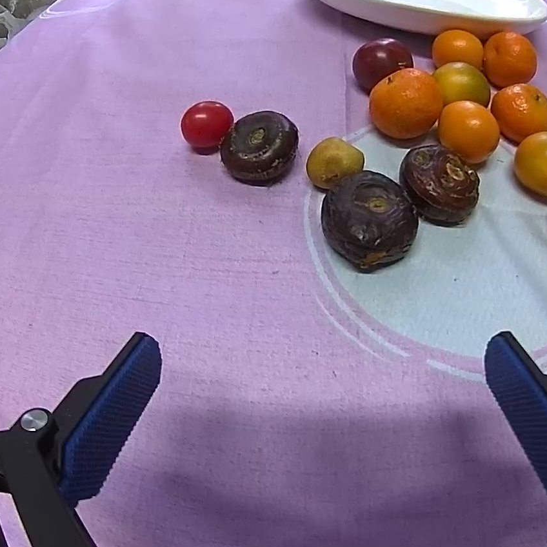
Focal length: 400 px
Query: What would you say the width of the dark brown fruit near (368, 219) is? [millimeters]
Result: 44mm
